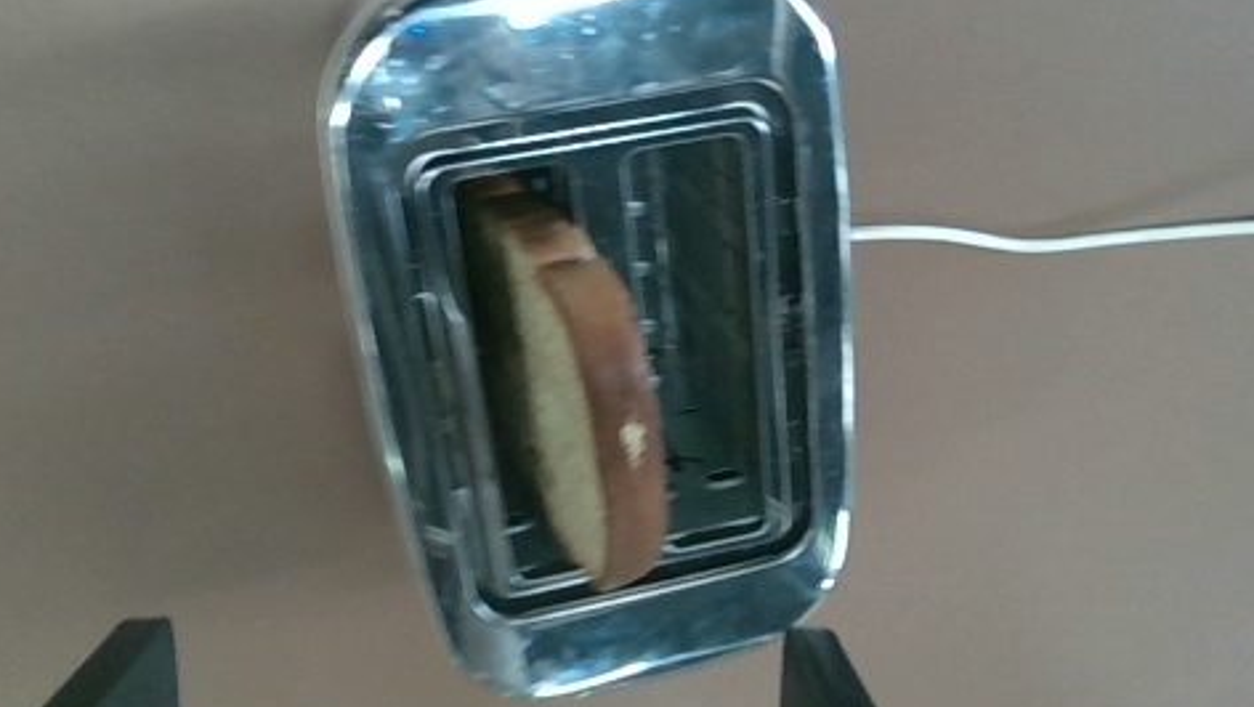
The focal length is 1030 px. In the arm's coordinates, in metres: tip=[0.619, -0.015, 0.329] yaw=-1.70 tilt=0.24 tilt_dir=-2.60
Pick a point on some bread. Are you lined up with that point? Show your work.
Bread: pixel (572, 405)
Spot straight below the gripper: (438, 324)
Gap right in the image: about 0.033 m
Gap up in the image: about -0.010 m
Image right, in the arm's axes = (cos(yaw), sin(yaw)) = (cos(-1.70), sin(-1.70)) = (-0.129, -0.992)
Image up, in the arm's axes = (-sin(yaw), cos(yaw)) = (0.992, -0.129)
Move = gap right * image right + gap up * image up = 0.033 * (-0.129, -0.992) + (-0.010) * (0.992, -0.129) = (-0.014, -0.031) m
Target = tip + move = (0.619, -0.015) + (-0.014, -0.031) = (0.605, -0.046) m
Length of the move = sqrt((-0.014)^2 + (-0.031)^2) = 0.034 m
Lined up (within 0.02 m)? 0.034 >= 0.02, so no
